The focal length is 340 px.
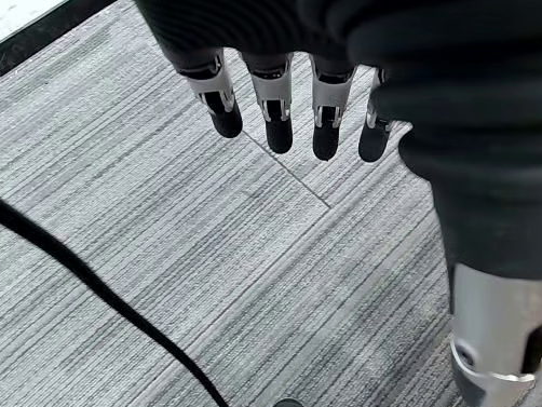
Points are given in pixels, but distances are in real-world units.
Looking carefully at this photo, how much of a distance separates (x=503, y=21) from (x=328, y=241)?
0.493 metres

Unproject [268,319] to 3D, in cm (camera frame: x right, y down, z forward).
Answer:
(-0.4, 16.9, 48.4)

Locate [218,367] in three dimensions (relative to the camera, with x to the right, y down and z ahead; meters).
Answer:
(-0.073, 0.230, 0.464)

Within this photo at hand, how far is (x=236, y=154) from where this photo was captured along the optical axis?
60.6cm

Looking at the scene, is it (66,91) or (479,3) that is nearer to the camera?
(479,3)

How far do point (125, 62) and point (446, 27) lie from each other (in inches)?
30.47

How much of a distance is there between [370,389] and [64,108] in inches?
27.91

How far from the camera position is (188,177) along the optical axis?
0.595 meters

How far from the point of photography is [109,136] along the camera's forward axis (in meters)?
0.644

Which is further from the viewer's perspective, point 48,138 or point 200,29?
point 48,138

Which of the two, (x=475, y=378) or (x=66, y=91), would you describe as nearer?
(x=475, y=378)

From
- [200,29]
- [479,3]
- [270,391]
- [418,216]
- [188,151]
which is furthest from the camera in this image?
[188,151]

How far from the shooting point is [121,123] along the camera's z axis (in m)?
0.654

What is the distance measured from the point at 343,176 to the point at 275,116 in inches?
16.21

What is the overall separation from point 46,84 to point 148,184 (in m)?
0.309

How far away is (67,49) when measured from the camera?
74.4 cm

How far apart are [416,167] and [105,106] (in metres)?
0.716

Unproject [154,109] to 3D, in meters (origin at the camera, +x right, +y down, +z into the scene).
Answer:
(-0.209, -0.169, 0.661)

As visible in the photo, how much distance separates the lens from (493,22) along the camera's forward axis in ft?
0.141

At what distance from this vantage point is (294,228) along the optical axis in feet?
1.767

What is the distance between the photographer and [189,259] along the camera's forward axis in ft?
1.750

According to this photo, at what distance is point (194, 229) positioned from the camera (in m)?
0.554

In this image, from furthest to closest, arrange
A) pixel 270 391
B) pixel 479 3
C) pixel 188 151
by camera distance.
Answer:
pixel 188 151 → pixel 270 391 → pixel 479 3
